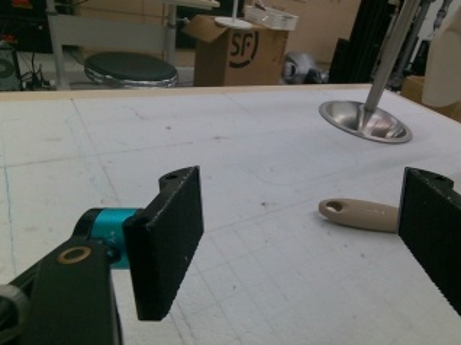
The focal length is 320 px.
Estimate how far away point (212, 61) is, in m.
1.811
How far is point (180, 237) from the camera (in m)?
0.083
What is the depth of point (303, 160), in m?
0.352
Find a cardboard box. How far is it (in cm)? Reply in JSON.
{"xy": [239, 54], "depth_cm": 178.4}
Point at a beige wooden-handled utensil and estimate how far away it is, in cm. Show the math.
Position in the image: (361, 213)
Edges: (356, 226), (360, 200)
Span in the image = sqrt((360 - 356)**2 + (226 - 200)**2) = 26 px
Real span ~ 2.2 cm
Depth = focal length * real span / span in the image = 320 * 2.2 / 26 = 27.1 cm
